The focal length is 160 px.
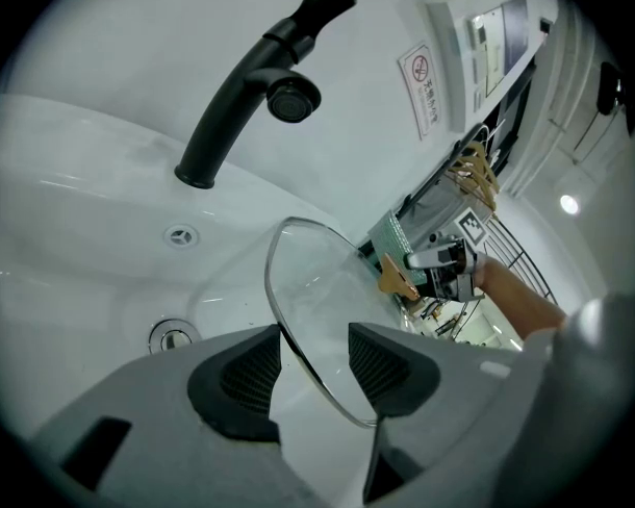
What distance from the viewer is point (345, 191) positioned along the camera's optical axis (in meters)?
0.39

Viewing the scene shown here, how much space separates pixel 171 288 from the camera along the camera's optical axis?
0.15 metres

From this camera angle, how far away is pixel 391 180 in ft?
1.41

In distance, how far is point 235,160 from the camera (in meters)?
0.22

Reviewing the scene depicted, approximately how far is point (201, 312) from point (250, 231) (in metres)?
0.13

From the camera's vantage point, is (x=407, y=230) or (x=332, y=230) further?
(x=407, y=230)

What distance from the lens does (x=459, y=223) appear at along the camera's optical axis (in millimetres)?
221

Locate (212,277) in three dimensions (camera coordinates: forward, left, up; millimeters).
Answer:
(180, 134, -31)

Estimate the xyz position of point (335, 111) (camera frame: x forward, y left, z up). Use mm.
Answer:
(226, -35, 260)

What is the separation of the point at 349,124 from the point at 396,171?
23.1 centimetres

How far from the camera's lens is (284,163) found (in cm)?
26.6

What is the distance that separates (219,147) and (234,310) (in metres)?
0.21

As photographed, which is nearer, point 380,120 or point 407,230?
point 380,120

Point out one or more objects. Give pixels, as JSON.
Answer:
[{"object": "lid", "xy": [324, 299]}]

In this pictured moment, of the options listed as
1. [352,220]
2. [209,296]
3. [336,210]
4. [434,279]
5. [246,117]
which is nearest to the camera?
[246,117]

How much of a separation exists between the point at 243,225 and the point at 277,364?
0.14 meters

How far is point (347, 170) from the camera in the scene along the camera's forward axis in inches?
13.46

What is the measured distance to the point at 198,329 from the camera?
0.17m
